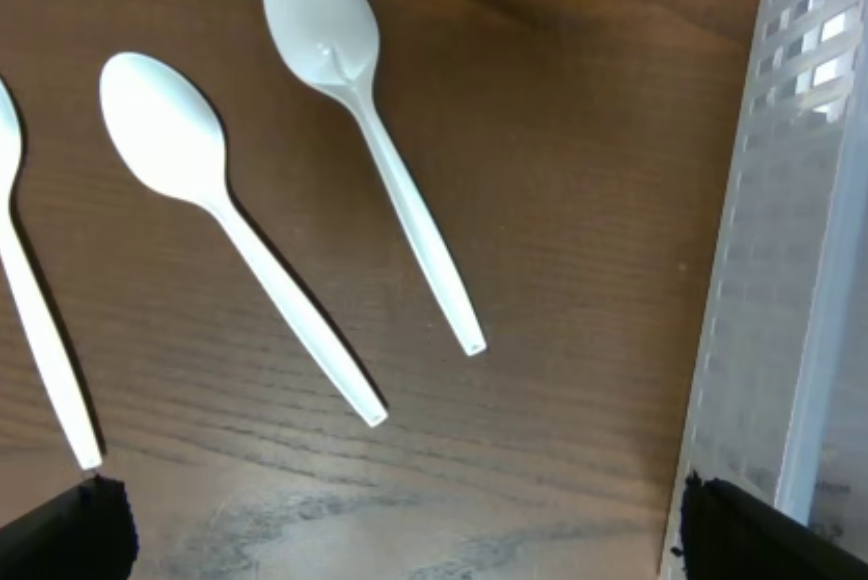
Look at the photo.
**Would the white spoon @ [160, 121] get closer to the centre if the camera's view shifted right?**
no

**To get the white spoon @ [160, 121] centred in the shot as soon as possible, should the camera turn right or left?**
left

